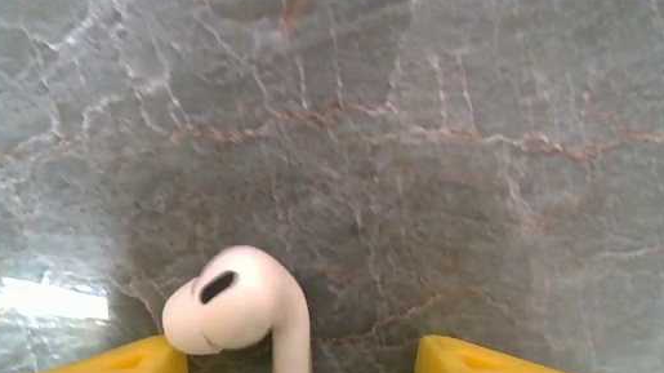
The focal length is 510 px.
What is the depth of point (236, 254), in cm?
8.6
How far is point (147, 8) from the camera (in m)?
0.079
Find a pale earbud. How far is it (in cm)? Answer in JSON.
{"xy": [235, 306], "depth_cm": 8.1}
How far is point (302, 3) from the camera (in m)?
0.079
